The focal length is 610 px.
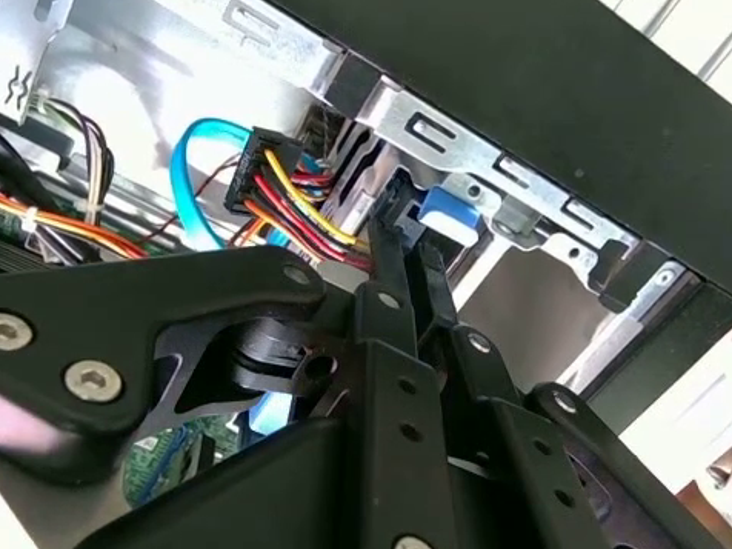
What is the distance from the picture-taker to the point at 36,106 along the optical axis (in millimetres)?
262

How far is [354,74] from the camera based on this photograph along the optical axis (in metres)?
0.138

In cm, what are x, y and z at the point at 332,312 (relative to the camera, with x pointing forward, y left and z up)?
(11.8, 0.6, -0.8)

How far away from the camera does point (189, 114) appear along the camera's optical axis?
0.305 meters

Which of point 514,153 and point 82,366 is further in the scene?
point 514,153

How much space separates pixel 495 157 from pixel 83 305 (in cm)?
10.3

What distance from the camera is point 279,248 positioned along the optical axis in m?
0.117

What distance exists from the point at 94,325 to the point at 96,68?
258mm

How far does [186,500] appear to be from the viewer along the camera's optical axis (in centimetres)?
6.5

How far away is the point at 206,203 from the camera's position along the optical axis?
0.328 m

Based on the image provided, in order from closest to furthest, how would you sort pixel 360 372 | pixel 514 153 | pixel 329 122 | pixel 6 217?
1. pixel 360 372
2. pixel 514 153
3. pixel 329 122
4. pixel 6 217

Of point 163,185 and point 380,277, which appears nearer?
point 380,277

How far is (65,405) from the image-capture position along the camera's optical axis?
64 mm

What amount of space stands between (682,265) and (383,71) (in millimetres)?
95

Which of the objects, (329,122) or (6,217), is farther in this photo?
(6,217)

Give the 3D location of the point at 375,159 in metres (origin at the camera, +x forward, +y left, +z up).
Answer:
(0.195, -0.003, 0.036)

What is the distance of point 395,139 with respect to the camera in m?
0.145

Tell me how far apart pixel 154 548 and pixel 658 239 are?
0.142 metres

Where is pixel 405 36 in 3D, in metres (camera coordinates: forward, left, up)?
(0.131, -0.008, 0.050)

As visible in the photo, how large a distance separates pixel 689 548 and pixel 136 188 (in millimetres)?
301

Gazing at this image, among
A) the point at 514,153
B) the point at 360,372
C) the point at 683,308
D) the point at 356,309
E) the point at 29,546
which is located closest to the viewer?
the point at 29,546

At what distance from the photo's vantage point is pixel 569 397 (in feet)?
0.404

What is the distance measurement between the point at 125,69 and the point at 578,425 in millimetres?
269
